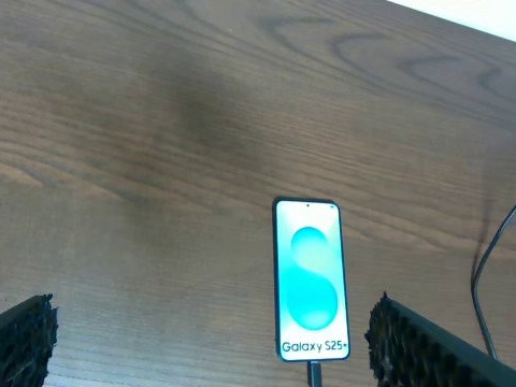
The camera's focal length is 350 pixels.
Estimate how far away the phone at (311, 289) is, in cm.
34.6
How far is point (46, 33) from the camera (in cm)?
36.1
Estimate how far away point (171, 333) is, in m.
0.316
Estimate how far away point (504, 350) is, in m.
0.396
